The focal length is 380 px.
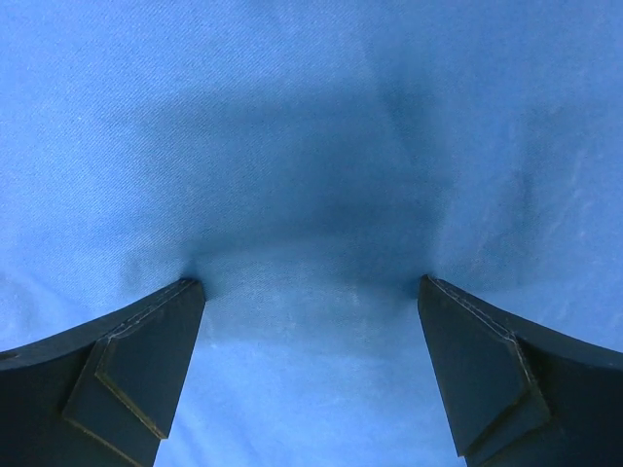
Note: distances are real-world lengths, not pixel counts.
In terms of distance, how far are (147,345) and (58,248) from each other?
0.066 m

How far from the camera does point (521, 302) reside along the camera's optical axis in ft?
0.487

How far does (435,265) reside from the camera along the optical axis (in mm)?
140

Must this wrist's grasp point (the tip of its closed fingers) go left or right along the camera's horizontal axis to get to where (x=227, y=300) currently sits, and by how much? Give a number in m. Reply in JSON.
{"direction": "left", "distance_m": 0.029}

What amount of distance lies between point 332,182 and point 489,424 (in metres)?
0.079

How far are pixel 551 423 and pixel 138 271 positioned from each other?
13.2 cm

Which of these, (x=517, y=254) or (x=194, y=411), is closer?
(x=517, y=254)

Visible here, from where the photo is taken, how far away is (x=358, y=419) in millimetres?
182

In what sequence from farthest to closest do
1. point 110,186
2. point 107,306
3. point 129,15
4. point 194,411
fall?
point 194,411 > point 107,306 > point 110,186 > point 129,15

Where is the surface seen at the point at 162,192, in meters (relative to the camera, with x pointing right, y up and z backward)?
(-0.049, 0.013, -0.127)

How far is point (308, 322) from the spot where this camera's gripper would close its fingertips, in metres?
0.018

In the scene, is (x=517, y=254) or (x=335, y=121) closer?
(x=335, y=121)

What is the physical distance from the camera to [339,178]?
124 millimetres

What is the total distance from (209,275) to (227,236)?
0.73 inches

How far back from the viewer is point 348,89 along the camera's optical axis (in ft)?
0.364

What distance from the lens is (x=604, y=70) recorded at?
0.108 metres

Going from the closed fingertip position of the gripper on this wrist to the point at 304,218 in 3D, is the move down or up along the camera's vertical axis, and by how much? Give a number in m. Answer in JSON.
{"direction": "up", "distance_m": 0.023}

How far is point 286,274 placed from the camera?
0.143 metres

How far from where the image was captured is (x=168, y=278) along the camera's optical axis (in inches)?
5.66

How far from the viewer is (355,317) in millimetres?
152

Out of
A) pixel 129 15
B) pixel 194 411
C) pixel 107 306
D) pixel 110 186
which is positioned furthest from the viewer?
pixel 194 411

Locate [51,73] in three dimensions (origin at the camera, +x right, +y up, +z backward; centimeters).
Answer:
(-7.4, 4.6, -10.9)

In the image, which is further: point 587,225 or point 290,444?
point 290,444

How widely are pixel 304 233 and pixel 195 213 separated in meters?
0.038

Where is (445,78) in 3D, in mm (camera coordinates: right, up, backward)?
(39, 44, -109)

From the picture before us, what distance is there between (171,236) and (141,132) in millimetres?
37

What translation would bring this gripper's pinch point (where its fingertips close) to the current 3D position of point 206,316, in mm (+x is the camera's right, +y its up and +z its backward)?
(-38, -15, -3)
